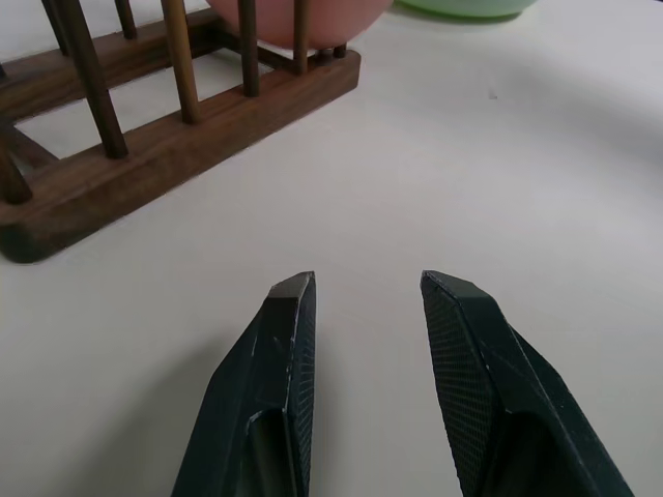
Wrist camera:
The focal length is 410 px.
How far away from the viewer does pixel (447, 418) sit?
8.2 cm from the camera.
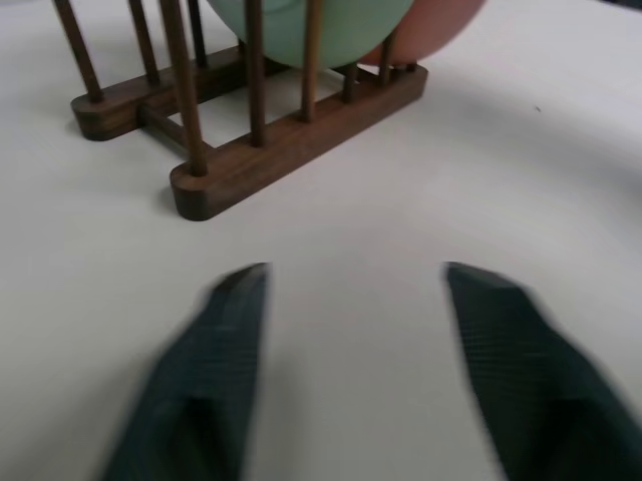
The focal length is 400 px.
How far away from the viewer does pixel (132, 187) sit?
20.5 cm from the camera.
